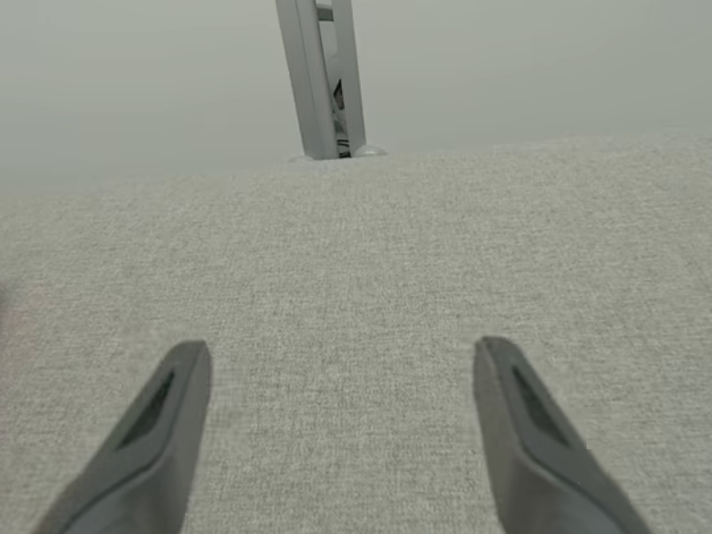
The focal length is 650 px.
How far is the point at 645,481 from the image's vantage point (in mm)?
175

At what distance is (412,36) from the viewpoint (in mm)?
628

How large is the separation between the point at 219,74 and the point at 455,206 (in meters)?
0.409

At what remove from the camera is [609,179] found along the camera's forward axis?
0.328 meters

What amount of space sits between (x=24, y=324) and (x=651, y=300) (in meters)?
0.243

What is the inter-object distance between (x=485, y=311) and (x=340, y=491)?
0.299 ft

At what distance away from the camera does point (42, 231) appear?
0.339 meters

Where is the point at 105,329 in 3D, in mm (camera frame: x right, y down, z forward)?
(-99, 25, 253)

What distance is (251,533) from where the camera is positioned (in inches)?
6.78

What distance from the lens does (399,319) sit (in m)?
0.240

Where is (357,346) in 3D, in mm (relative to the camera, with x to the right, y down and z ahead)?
(0, 28, 229)

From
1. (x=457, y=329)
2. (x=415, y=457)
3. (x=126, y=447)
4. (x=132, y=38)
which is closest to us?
(x=126, y=447)

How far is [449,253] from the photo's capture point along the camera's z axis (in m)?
0.275

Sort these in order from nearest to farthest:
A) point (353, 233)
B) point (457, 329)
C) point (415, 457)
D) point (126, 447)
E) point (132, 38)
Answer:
point (126, 447)
point (415, 457)
point (457, 329)
point (353, 233)
point (132, 38)

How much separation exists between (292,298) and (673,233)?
15.8 centimetres

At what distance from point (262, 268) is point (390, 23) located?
420 mm

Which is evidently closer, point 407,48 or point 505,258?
point 505,258

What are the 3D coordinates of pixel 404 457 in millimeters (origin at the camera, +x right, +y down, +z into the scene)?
(14, 56, 188)

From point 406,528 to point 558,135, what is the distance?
56.8 centimetres

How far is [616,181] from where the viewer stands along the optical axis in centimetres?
32.4

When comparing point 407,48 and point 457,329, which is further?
point 407,48

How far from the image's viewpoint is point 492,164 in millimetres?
360
